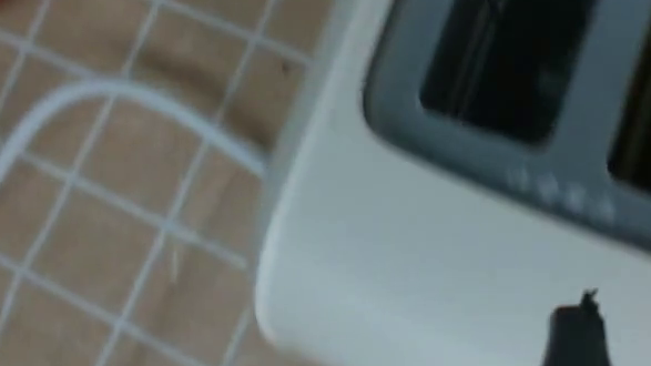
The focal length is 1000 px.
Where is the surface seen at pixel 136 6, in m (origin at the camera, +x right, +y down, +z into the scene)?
(-0.080, -0.077, 0.451)

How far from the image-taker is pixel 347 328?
0.207 m

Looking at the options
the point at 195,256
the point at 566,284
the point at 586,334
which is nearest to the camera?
the point at 586,334

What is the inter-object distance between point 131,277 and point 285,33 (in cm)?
11.6

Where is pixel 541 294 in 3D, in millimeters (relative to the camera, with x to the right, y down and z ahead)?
(40, 21, 185)

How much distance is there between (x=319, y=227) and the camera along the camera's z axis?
8.13 inches

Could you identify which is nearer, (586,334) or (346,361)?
(586,334)

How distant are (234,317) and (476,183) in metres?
0.220

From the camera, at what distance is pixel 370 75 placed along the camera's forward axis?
0.682 ft

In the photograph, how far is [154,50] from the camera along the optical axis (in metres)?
0.443

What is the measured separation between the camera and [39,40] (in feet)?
1.531

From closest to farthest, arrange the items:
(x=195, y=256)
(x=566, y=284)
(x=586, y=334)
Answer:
(x=586, y=334) → (x=566, y=284) → (x=195, y=256)

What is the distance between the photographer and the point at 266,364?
390mm

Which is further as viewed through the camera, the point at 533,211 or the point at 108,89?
the point at 108,89

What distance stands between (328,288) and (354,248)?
10 millimetres

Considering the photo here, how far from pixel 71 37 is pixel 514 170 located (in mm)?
309

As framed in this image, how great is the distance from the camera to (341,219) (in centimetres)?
20.5

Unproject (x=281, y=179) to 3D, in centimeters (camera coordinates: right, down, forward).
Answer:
(-0.9, -0.1, 21.4)

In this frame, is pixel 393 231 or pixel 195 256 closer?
pixel 393 231

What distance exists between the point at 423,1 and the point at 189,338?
0.234 meters

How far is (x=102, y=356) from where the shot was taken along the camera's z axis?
16.58 inches

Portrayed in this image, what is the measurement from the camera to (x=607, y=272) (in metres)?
0.181

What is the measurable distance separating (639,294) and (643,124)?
1.59 inches
